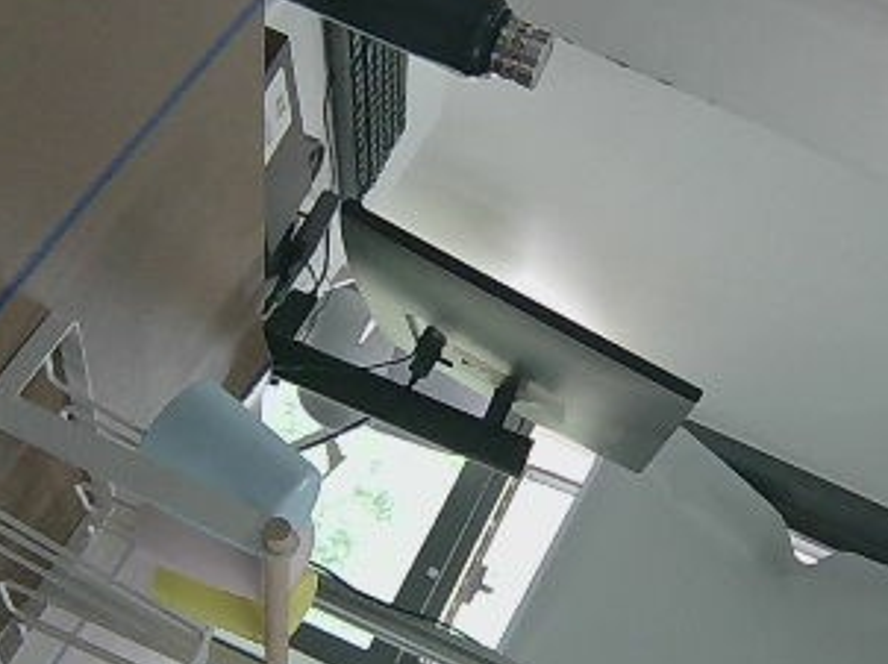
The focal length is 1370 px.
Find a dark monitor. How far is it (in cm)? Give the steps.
Position in the image: (530, 359)
Edges: (347, 266), (664, 438)
Apparent size = √((664 − 347)² + (438 − 266)²) = 361 px
Physical size ≈ 31.7 cm
Distance = focal length × physical size / apparent size = 1370 × 31.7 / 361 = 120.3 cm
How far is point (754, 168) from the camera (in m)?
2.48
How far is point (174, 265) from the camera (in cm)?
86.5
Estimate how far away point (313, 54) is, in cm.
126.4
